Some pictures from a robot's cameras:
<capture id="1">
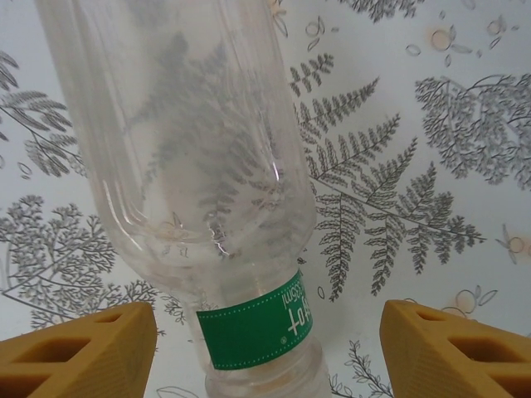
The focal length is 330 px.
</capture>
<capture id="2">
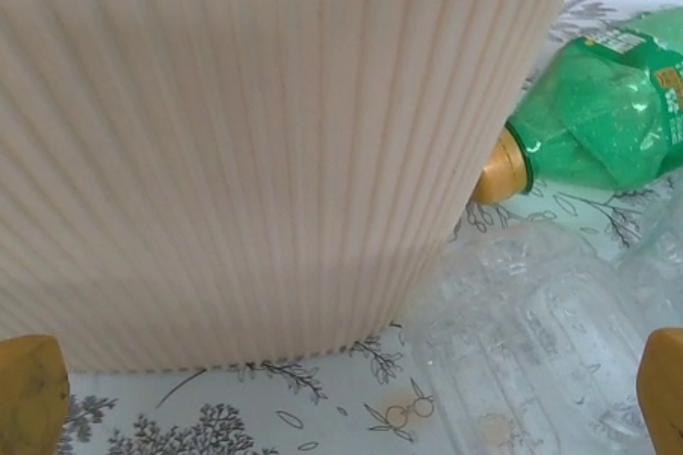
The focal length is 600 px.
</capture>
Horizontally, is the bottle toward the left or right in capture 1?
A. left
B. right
A. left
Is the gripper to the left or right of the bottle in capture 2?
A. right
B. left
B. left
